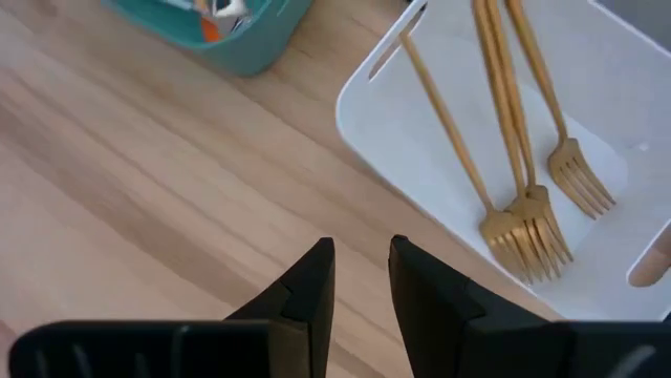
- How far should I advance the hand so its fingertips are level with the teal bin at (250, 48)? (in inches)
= 5.3
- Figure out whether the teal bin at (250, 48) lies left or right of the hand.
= left
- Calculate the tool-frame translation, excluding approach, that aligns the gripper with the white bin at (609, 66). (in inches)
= right: 5.7, up: 2.1
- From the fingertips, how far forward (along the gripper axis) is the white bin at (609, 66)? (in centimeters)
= 10.7
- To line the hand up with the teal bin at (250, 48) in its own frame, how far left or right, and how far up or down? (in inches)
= left: 2.5, up: 2.5
